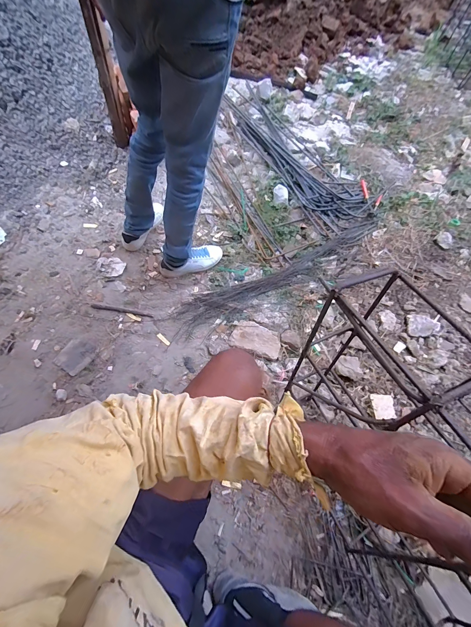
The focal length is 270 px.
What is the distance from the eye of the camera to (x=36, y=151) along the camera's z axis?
1.31 m

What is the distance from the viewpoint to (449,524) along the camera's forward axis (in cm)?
17.3

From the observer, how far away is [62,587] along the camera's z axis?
0.15 m

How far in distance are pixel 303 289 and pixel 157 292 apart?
57.2 centimetres

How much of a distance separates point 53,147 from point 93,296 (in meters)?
0.90

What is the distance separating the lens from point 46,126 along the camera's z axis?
54.46 inches

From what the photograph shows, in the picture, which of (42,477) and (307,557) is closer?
(42,477)

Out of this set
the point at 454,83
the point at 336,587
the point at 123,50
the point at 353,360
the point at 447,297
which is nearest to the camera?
the point at 123,50

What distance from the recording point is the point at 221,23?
448mm

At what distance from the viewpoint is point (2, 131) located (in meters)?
1.31

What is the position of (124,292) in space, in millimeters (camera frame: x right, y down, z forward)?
(-414, -79, 1024)

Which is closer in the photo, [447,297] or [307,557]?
[307,557]

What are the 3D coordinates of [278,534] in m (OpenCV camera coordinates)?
(0.119, 0.610, 0.755)

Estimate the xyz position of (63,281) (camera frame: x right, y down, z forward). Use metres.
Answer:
(-0.635, -0.117, 1.011)

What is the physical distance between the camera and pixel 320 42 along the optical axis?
75.70 inches

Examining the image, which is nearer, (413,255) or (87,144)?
(413,255)

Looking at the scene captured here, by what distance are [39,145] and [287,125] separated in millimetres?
1291

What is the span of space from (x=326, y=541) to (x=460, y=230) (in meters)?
1.36

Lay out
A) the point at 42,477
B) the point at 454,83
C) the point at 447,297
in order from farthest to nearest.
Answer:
the point at 454,83 > the point at 447,297 > the point at 42,477

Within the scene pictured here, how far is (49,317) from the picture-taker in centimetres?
95.0

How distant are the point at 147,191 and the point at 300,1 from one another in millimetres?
2043

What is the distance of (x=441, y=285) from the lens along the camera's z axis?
3.650 ft

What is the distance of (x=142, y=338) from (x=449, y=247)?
4.380 ft
